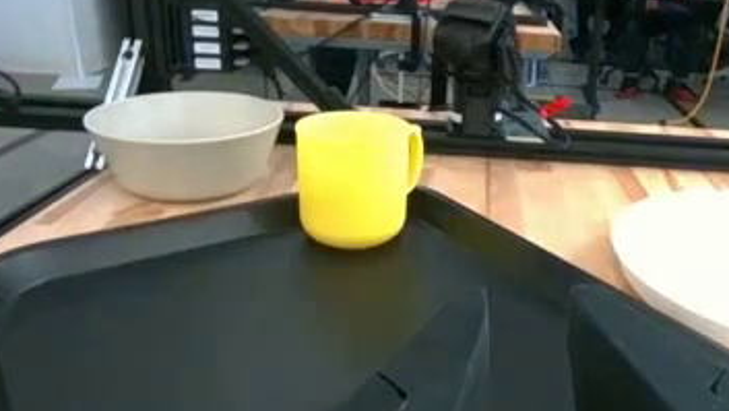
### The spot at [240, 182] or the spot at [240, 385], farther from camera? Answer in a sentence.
The spot at [240, 182] is more distant.

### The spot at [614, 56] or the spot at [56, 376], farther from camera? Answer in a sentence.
The spot at [614, 56] is more distant.

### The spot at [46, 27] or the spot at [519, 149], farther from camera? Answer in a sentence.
The spot at [46, 27] is more distant.

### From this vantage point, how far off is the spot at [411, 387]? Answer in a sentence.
It's about 71 mm away.

